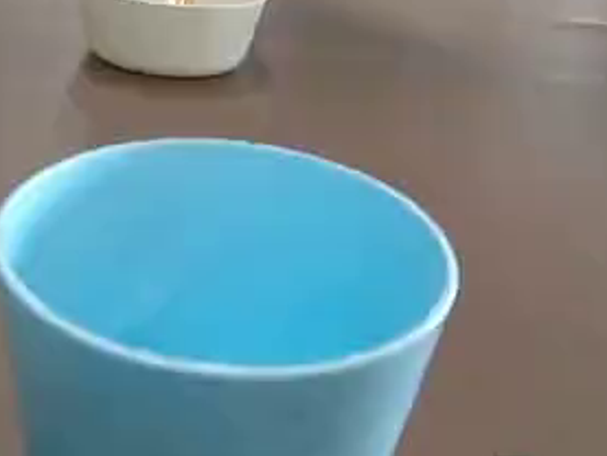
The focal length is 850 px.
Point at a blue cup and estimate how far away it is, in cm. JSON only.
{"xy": [224, 310], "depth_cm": 17.9}
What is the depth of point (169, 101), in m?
0.47
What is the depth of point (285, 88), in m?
0.52
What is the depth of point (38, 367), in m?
0.12
